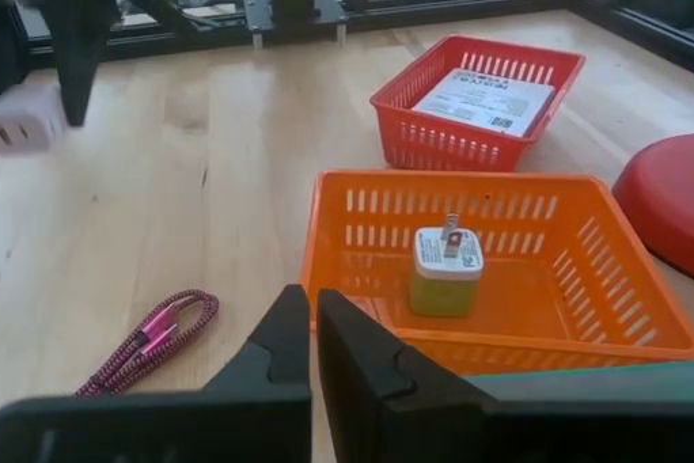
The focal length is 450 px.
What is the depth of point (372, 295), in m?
0.264
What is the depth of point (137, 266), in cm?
29.6
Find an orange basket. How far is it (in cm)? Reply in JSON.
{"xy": [575, 308], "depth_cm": 23.9}
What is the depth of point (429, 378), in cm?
6.5
